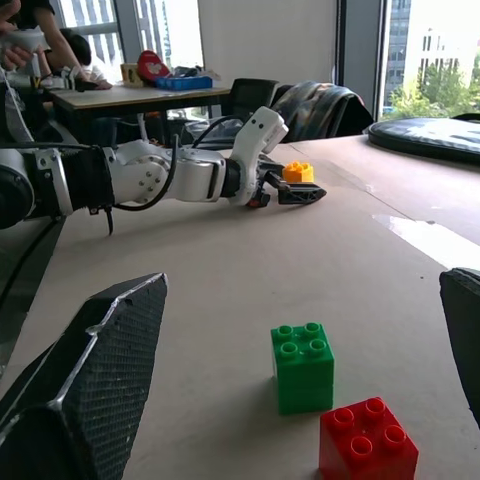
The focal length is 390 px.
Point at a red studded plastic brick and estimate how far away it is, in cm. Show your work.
Pixel: (364, 444)
Endpoints: (320, 438), (409, 438)
Size in pixels = 409 − 320 = 89 px
Actual size ≈ 3.9 cm
Distance from the camera = focal length × actual size ÷ size in pixels = 390 × 3.9 ÷ 89 = 17.1 cm
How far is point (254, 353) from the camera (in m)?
0.26
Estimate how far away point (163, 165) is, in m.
0.41
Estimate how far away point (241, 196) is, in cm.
46.8
